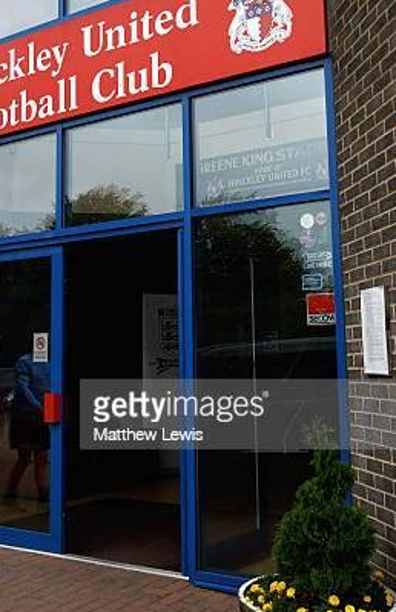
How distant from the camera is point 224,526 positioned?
17.5ft

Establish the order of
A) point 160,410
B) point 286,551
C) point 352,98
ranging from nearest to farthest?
1. point 286,551
2. point 352,98
3. point 160,410

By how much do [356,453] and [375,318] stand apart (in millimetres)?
871

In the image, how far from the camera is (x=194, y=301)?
5.44 m

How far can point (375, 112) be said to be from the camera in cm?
428

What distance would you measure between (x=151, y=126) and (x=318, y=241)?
1.70m

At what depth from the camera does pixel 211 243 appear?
17.8ft

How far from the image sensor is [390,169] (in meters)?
4.10

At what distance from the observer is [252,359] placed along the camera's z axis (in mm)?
5213

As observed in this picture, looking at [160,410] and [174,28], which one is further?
[160,410]

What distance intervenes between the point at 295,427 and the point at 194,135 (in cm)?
218

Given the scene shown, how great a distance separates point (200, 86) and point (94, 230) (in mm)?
1401

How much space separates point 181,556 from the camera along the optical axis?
18.9 ft

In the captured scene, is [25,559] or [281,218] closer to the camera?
[281,218]

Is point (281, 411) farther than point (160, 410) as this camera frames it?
No

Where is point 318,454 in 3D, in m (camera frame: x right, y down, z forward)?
(0.61, 0.76, 3.99)

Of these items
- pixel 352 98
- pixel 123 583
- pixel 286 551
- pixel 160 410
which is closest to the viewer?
pixel 286 551

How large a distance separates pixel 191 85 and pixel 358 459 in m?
2.82

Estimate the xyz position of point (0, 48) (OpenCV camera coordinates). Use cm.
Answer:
(-175, -229, 658)

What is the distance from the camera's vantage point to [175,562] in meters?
5.90

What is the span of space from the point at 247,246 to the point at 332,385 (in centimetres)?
111

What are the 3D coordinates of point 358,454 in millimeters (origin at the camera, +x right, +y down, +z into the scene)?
(931, 863, 4573)

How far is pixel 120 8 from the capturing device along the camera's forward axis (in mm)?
5870
